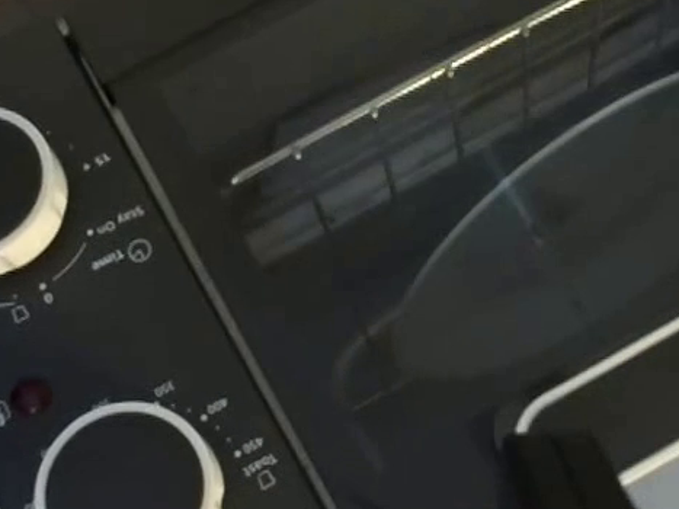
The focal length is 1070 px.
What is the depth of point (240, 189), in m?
0.283
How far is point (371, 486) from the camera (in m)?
0.251
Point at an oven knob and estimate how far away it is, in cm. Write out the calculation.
Pixel: (131, 482)
Opposite edges: (34, 494), (223, 494)
Apparent size = 223 − 34 = 189 px
Real size ≈ 4.5 cm
Depth = focal length × real size ÷ apparent size = 1070 × 4.5 ÷ 189 = 25.5 cm
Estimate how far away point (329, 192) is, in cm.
29.5
